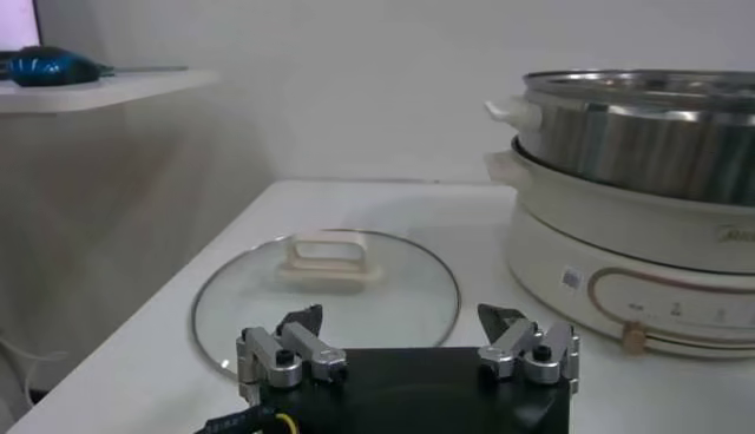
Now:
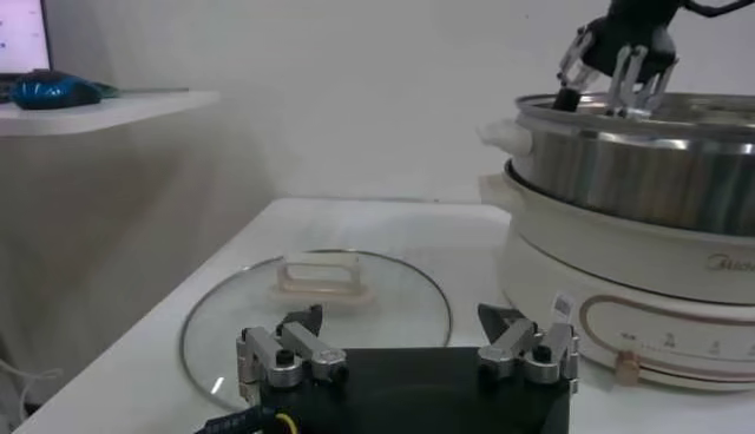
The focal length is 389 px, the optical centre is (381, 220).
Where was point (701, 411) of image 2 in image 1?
[703, 377]
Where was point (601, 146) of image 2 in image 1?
[610, 119]
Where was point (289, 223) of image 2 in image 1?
[291, 204]
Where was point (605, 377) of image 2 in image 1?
[612, 348]
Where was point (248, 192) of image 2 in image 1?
[248, 174]
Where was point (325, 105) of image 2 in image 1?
[325, 84]
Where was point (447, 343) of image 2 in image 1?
[456, 318]
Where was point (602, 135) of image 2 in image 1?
[612, 108]
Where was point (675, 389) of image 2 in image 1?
[678, 358]
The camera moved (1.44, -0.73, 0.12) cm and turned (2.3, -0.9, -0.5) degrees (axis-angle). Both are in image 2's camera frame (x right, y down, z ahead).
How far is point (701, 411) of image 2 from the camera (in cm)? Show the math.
Same point in image 1: (703, 377)
Lens distortion: small
Corrected for the turn = (703, 377) rotated by (-2.3, 0.9, 0.5) degrees = (718, 401)
Parallax in x = 718 - 701 = 17 px
Pixels from centre = 718 - 381 = 337 px
Depth = (focal length × move right - pixels from centre × move ahead) / parallax = (389 × 1.44 - 337 × 0.12) / 17 = (560.16 - 40.44) / 17 = 519.72 / 17 = 30.6 cm
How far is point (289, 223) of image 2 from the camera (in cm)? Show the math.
Same point in image 1: (291, 204)
Lens distortion: small
Corrected for the turn = (291, 204) rotated by (-2.3, 0.9, 0.5) degrees = (298, 219)
Parallax in x = 298 - 289 = 9 px, too small to triangulate
Depth by eye ≈ 66.8 cm
